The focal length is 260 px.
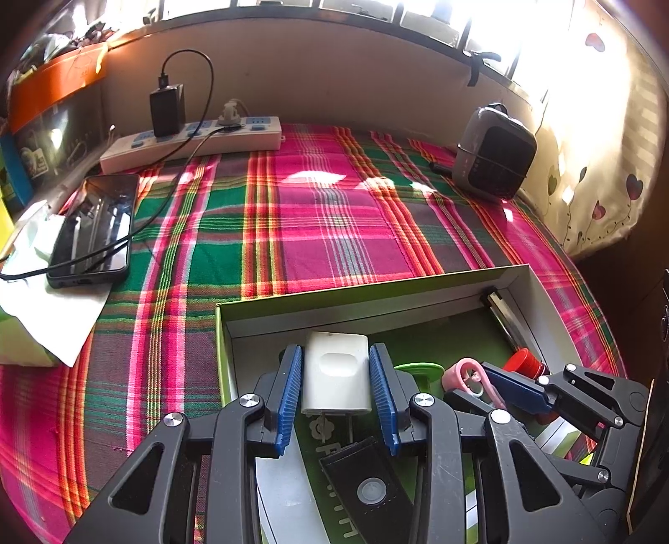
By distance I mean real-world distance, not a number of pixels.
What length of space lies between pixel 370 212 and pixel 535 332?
0.194 m

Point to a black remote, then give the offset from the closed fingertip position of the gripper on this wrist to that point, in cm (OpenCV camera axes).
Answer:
[364,481], offset (1.3, 4.8, -4.6)

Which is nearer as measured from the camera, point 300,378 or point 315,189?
point 300,378

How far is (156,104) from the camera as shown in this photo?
0.201 metres

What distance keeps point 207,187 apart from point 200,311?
144mm

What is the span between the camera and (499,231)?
0.278m

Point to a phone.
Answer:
(96, 224)

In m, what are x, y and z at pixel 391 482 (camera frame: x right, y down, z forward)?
(0.025, 0.086, 0.086)

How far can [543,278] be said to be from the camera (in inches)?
9.57

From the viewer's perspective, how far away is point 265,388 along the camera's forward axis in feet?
0.285

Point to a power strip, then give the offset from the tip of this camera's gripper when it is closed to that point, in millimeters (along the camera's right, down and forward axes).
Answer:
(192,142), offset (-171, -207, 114)

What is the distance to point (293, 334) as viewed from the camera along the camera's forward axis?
14.6 centimetres

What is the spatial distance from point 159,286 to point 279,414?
0.132 m

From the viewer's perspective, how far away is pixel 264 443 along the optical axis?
6.5 centimetres

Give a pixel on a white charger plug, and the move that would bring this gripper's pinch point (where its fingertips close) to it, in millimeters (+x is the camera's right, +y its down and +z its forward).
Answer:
(337, 375), offset (2, 8, -15)

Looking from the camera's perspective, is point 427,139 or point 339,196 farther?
point 427,139

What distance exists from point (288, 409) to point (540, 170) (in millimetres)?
700

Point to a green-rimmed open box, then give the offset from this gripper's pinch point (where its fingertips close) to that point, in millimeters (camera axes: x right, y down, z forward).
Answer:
(368, 289), offset (19, -32, 7)

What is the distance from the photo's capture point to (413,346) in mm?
156

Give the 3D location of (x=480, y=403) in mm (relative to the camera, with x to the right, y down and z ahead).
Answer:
(79, 64, 112)

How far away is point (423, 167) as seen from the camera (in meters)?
0.345
